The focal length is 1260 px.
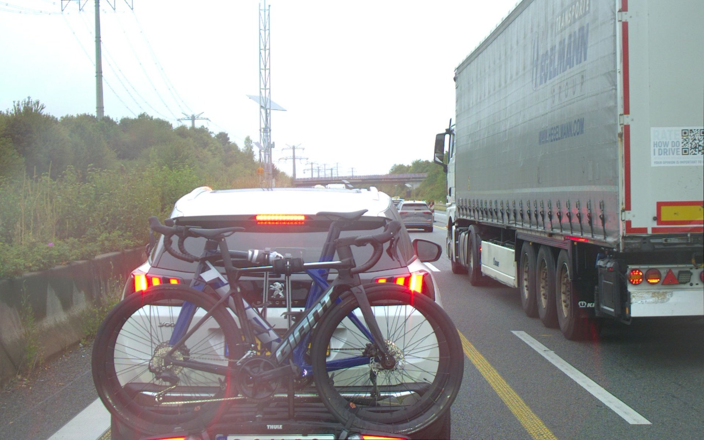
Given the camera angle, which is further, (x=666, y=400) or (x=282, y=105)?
(x=282, y=105)

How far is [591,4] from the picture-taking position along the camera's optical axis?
12.0 m

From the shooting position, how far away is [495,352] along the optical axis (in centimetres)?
1254

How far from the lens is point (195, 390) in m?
6.17

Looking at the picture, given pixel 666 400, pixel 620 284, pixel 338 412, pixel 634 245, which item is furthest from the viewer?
pixel 620 284

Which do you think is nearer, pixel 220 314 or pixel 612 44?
pixel 220 314

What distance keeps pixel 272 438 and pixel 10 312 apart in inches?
222

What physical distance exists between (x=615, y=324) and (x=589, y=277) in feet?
1.76

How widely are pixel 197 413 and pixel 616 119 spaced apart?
606 cm

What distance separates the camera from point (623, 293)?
10253mm

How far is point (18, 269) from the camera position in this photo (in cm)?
1095

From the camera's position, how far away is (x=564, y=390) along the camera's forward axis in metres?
10.1

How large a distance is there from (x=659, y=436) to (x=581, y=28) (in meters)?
5.65

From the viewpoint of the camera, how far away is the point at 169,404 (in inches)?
217

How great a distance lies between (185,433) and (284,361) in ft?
2.08

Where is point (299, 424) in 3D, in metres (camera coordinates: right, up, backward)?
(-0.24, -0.98, -5.94)

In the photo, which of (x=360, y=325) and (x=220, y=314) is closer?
(x=220, y=314)

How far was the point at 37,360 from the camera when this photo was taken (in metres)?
10.2

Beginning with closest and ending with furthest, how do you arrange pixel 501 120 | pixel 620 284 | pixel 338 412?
pixel 338 412 → pixel 620 284 → pixel 501 120

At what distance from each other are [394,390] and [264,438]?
3.03 ft

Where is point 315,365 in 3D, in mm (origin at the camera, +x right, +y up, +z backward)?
(-156, -686, -5795)

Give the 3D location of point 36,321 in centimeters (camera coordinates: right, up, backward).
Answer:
(-259, -87, -1041)

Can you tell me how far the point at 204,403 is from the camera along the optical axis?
6196 millimetres
